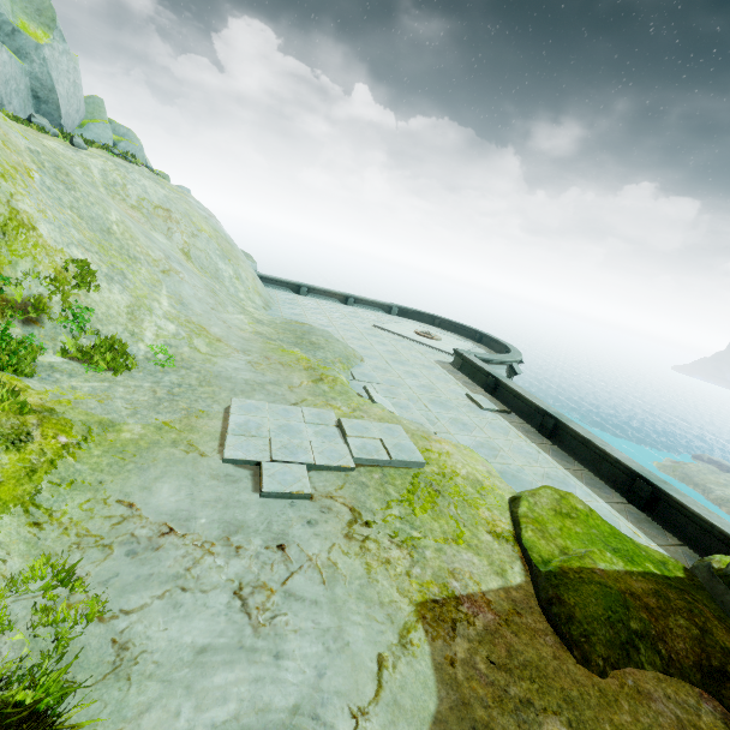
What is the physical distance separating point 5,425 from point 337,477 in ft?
16.1

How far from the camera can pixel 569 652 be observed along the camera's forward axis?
4.82 metres

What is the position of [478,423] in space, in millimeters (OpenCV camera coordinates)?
(3934, 2020, 13259)

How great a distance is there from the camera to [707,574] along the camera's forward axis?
6760 mm

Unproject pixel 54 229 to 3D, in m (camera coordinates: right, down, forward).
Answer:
(-7.58, -3.30, 9.47)

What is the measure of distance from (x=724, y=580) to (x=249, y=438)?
8.68m

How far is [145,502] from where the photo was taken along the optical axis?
5.46 m

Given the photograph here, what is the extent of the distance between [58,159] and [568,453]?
19.7 metres

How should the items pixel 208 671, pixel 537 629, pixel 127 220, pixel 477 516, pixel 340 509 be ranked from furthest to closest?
pixel 127 220 → pixel 477 516 → pixel 340 509 → pixel 537 629 → pixel 208 671

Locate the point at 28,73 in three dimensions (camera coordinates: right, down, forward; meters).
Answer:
(-15.84, -13.69, 18.21)

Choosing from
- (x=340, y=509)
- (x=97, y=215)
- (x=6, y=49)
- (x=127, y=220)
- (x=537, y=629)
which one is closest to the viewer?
(x=537, y=629)

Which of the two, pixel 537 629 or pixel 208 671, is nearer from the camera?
pixel 208 671

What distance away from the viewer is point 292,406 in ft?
30.0

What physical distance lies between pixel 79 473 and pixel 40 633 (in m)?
2.35

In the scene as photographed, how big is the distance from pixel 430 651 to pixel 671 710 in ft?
9.57

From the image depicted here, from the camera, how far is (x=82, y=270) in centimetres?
959

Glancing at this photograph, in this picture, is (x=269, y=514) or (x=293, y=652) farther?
(x=269, y=514)

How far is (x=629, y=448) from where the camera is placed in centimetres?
4832

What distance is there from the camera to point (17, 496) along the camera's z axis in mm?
4682

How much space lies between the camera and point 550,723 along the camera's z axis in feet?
13.0

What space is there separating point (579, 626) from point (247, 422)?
635 centimetres

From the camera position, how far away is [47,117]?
764 inches

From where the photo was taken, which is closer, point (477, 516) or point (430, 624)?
point (430, 624)
